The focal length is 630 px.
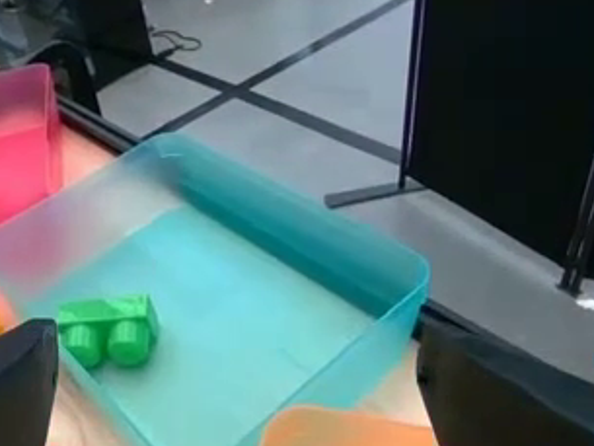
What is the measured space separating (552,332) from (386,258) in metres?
1.21

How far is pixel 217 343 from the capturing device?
414mm

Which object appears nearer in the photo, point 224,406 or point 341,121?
point 224,406

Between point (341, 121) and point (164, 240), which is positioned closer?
point (164, 240)

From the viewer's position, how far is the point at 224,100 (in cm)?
239.8

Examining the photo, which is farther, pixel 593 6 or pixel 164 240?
pixel 593 6

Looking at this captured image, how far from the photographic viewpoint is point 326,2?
3029 millimetres

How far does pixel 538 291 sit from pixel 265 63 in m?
1.49

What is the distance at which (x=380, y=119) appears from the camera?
2.20m

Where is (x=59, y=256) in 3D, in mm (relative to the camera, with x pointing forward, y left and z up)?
(460, 182, -25)

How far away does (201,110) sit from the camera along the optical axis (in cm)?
236.3

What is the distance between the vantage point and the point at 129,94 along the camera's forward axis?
2.52 m

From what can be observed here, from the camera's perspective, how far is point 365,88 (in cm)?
237.6

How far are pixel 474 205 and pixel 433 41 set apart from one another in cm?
43.6

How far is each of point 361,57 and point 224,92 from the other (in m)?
0.56

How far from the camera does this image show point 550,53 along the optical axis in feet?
4.54

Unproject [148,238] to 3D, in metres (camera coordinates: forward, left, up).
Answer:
(0.500, 0.121, -0.012)

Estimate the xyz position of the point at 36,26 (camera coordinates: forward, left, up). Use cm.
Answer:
(251.4, 109.7, 83.2)

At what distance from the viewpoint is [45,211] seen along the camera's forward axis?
1.449 feet

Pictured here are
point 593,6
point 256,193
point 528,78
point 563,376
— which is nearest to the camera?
point 563,376

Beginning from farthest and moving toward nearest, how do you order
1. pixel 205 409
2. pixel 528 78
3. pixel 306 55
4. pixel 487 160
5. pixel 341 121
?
pixel 306 55
pixel 341 121
pixel 487 160
pixel 528 78
pixel 205 409

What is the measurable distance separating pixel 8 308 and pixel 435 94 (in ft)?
4.62

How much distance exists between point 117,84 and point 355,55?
0.98 meters
